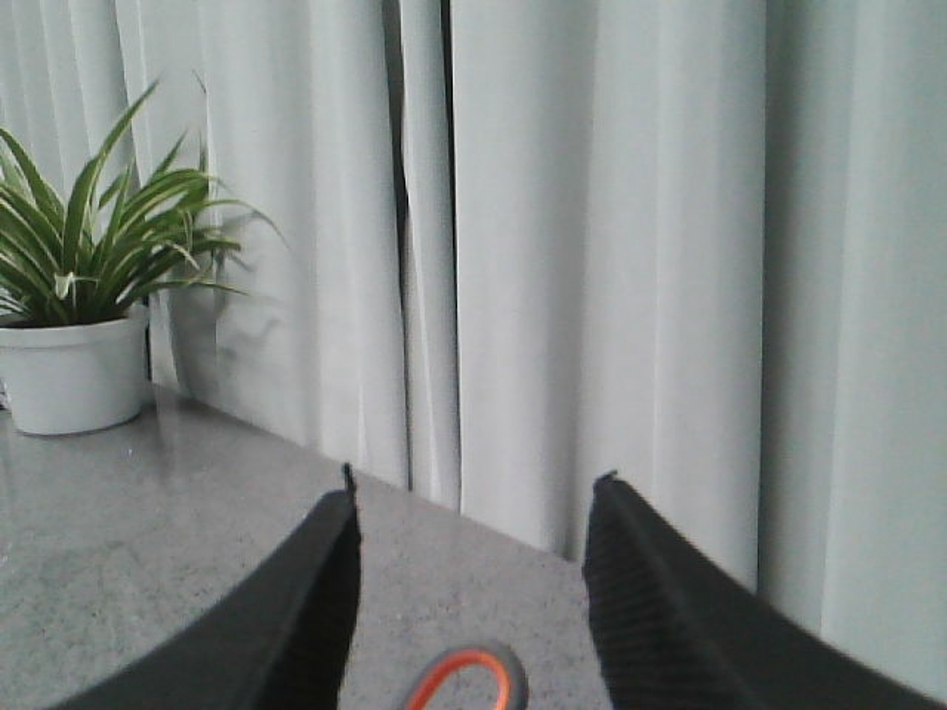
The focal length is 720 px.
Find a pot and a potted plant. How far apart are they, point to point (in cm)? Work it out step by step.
Pot: pixel (74, 377), depth ~ 86.4 cm
Potted plant: pixel (93, 252), depth ~ 88.0 cm
Offset in the image plane ~ 15.1 cm
Depth offset = 88.0 - 86.4 = 1.6 cm
Distance = sqrt(offset in the image plane**2 + depth offset**2) = sqrt(15.1**2 + 1.6**2) = 15.2 cm
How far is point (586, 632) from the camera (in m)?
0.484
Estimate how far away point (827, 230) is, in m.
0.434
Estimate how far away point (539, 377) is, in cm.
58.0
